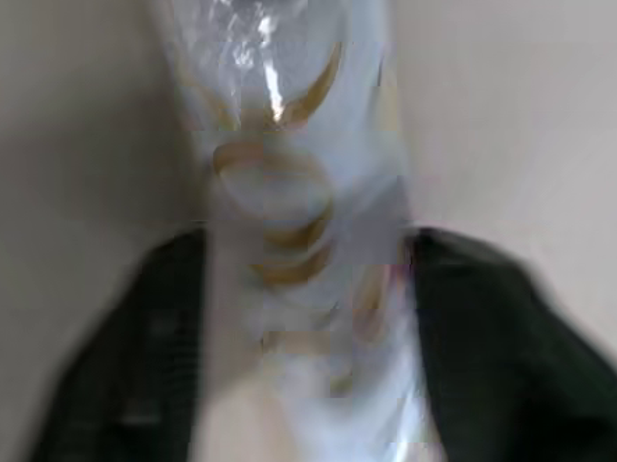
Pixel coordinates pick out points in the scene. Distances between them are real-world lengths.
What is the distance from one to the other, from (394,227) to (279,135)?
29 mm

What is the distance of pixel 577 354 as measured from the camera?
7.3cm

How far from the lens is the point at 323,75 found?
8.0 cm

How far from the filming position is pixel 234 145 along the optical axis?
8.0 cm

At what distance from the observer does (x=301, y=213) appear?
8.6 cm

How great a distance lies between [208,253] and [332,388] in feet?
0.120

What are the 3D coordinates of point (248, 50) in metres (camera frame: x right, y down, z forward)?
(-0.008, -0.025, 0.075)

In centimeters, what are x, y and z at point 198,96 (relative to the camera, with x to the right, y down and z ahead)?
(-1.6, -2.0, 7.8)

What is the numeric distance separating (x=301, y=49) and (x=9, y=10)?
4.4cm

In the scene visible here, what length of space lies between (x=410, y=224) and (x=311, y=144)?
0.097ft

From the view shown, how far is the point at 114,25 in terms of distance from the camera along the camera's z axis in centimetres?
7.7

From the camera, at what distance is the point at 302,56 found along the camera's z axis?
0.253 ft

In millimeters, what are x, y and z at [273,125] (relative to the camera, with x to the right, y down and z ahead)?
(-5, -15, 79)

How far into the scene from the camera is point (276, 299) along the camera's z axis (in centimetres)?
9.2

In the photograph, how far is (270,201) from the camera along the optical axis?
84 mm

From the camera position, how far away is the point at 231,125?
0.260ft
